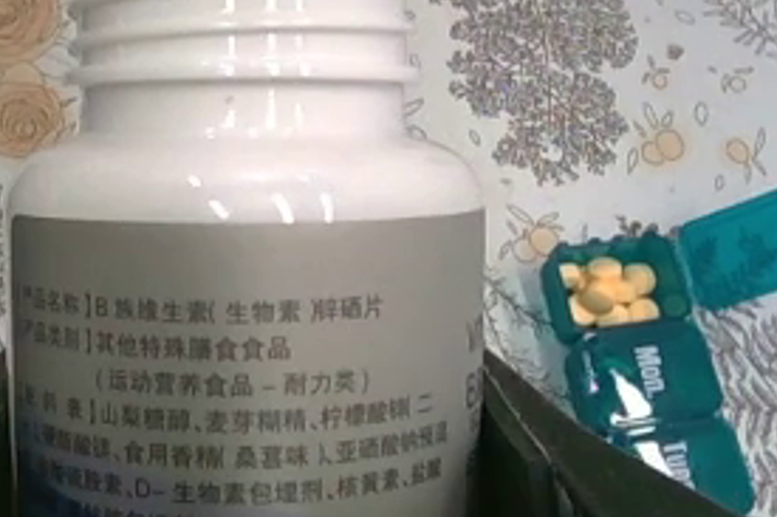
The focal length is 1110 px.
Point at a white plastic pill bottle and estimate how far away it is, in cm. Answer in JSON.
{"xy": [247, 464], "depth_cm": 9.6}
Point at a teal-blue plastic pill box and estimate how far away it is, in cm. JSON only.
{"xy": [685, 340], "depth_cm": 32.1}
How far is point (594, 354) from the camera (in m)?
0.319
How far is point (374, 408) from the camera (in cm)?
9.9
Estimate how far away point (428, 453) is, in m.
0.103
